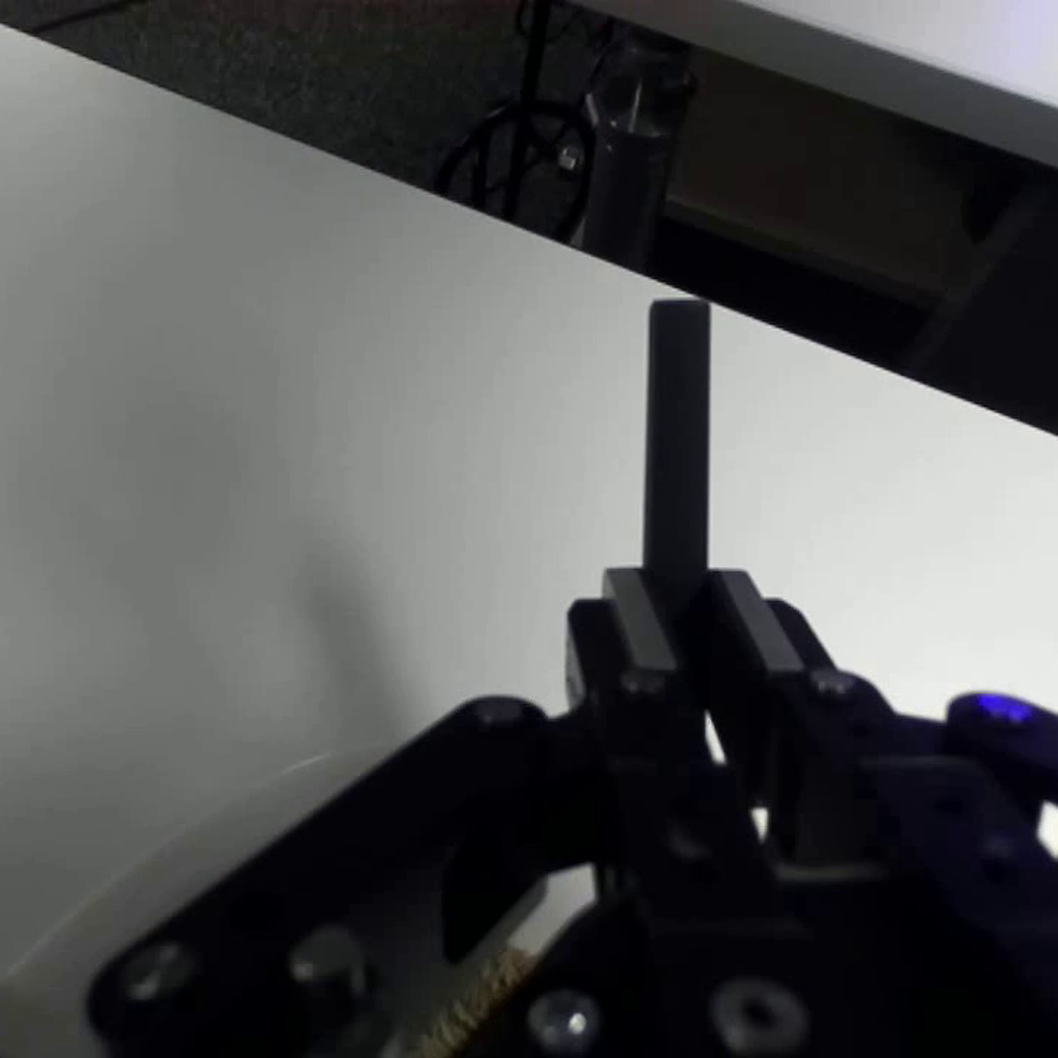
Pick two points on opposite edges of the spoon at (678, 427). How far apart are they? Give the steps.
True size ≈ 5.3 cm
Edges: (674, 618), (681, 299)
Apparent size = √((681 − 674)² + (618 − 299)²) = 319 px
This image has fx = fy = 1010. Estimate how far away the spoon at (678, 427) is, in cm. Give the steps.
Depth = focal length × true size / apparent size = 1010 × 5.3 / 319 = 16.8 cm
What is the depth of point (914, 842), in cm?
9.0
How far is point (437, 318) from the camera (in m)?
0.332
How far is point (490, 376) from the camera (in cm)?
32.3
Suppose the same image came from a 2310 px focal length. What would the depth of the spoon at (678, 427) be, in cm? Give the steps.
Depth = focal length × true size / apparent size = 2310 × 5.3 / 319 = 38.4 cm
